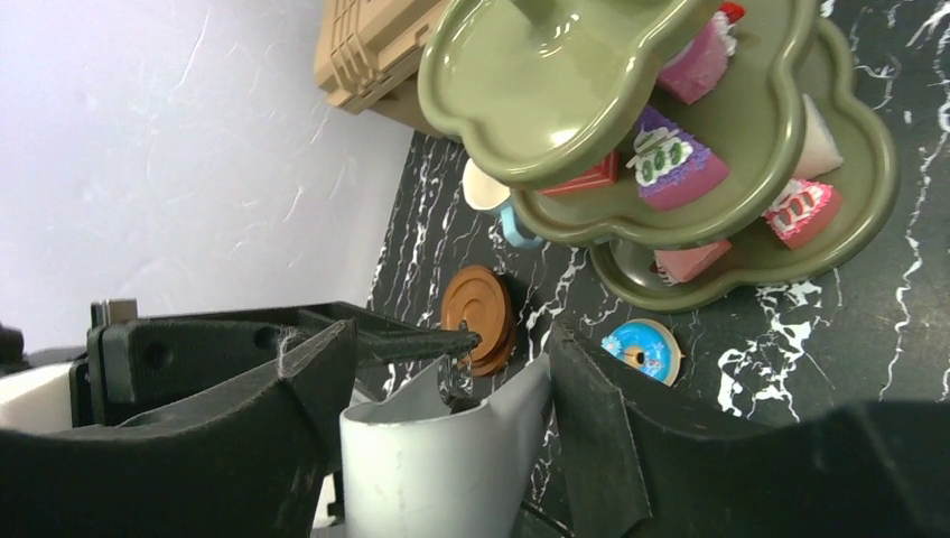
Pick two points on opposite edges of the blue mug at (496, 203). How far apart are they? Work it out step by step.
Actual span ≈ 11.2 cm
Endpoints: (464, 172), (540, 245)
Span in pixels = √((540 - 464)² + (245 - 172)²) = 105 px
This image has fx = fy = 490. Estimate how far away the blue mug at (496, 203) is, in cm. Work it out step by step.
Distance from the camera = focal length · actual span / span in pixels = 490 · 11.2 / 105 = 52.3 cm
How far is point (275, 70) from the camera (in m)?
0.71
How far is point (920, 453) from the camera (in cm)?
3.2
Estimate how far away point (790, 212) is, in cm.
35.2
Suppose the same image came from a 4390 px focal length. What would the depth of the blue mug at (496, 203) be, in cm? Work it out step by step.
Distance from the camera = focal length · actual span / span in pixels = 4390 · 11.2 / 105 = 468.3 cm
